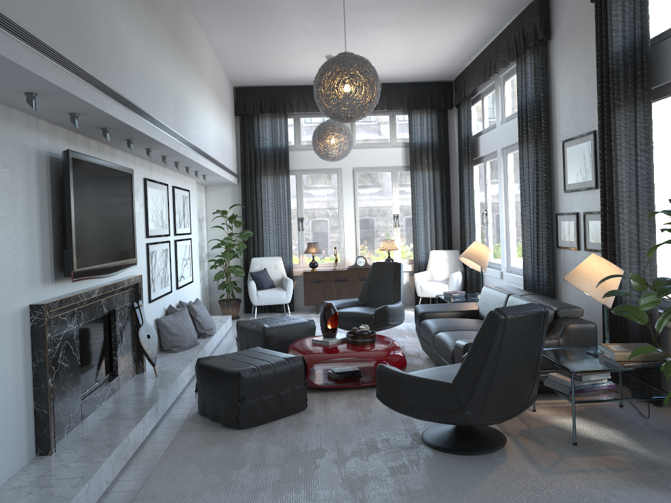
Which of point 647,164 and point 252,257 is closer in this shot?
point 647,164

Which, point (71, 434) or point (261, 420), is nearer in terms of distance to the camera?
point (71, 434)

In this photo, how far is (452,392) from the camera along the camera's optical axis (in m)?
2.96

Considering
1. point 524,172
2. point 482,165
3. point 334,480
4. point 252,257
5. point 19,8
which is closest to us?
point 19,8

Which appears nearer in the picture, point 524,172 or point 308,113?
point 524,172

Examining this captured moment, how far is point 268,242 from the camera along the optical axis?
8458 millimetres

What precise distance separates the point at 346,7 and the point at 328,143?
5.74 feet

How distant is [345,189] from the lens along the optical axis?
339 inches

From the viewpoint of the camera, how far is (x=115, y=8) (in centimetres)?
322

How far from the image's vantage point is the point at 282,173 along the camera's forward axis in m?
8.44

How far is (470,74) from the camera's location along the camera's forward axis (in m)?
7.54

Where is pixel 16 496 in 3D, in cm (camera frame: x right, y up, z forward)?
(-137, -115, 248)

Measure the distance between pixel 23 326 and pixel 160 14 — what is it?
8.17 ft

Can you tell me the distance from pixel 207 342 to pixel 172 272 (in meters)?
0.82

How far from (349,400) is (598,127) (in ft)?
9.04

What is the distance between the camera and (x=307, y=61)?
23.8 ft

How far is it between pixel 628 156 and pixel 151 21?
339 cm

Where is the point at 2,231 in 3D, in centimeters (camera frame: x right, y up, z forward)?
(-154, -2, 269)

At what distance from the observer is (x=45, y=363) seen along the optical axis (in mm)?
2921

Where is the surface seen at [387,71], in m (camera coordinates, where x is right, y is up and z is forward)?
(0.71, 2.13, 7.87)

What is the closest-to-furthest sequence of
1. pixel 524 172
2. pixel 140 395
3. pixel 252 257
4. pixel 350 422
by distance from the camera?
pixel 350 422, pixel 140 395, pixel 524 172, pixel 252 257

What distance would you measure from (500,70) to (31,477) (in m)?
6.09

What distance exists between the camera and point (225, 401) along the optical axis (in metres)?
3.67
